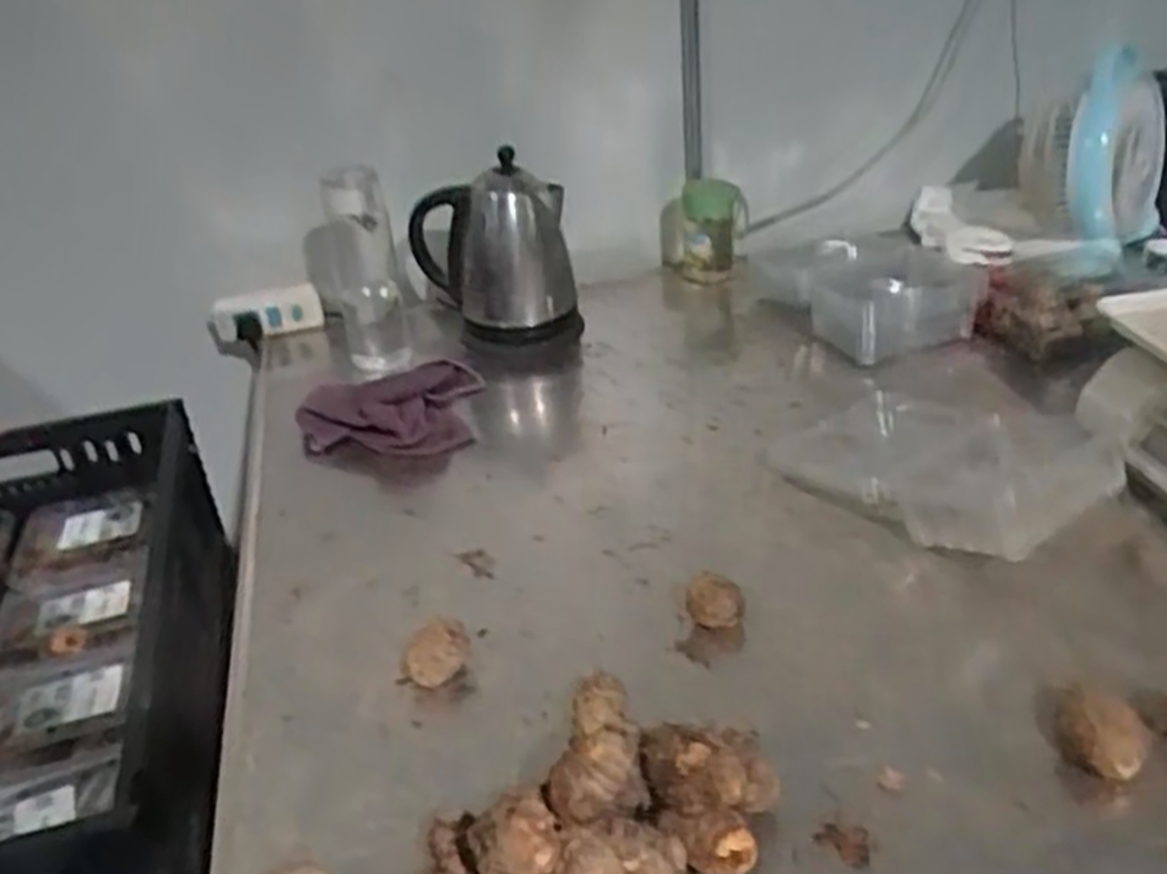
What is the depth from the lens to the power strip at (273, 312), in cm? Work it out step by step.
Opposite edges: (210, 324), (321, 303)
Actual size parallel to the image plane ≈ 14.8 cm
Size in pixels = sqrt((321 - 210)^2 + (324 - 303)^2) = 113 px
Focal length ≈ 990 px
Depth = focal length * actual size / size in pixels = 990 * 14.8 / 113 = 129.7 cm
